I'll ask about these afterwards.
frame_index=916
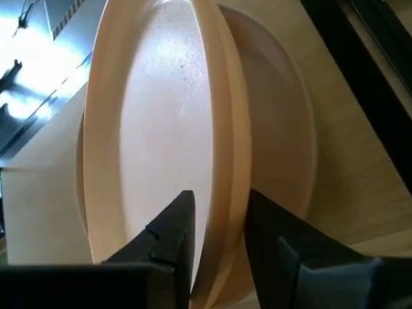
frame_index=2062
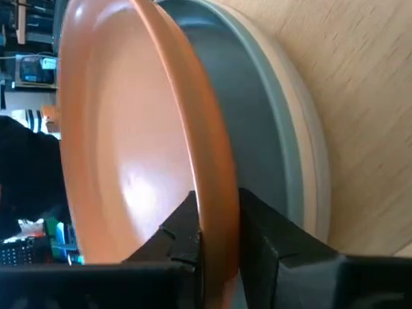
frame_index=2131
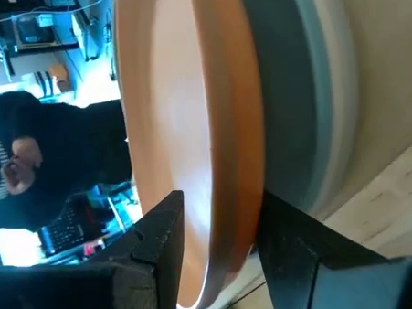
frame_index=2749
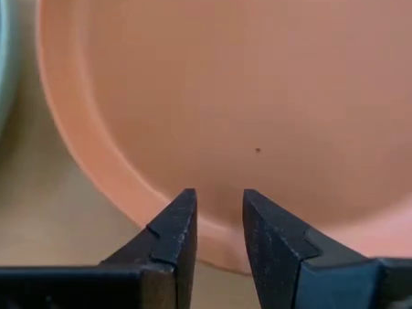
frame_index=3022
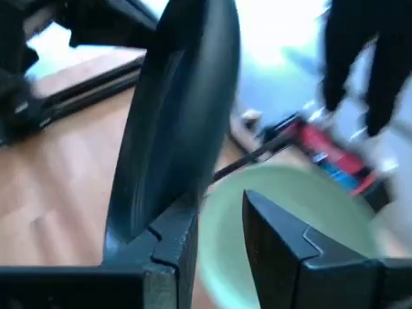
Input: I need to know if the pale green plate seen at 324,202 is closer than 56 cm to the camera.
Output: yep
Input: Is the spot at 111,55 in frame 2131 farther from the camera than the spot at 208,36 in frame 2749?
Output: yep
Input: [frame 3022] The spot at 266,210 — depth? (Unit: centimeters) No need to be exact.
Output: 9 cm
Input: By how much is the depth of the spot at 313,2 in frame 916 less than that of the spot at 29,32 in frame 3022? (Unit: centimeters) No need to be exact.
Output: 4 cm
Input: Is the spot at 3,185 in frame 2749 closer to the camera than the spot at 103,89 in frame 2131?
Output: yep
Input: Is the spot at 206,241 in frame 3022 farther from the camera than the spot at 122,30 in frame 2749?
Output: yep
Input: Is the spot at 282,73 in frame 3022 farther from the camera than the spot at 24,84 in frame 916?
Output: nope
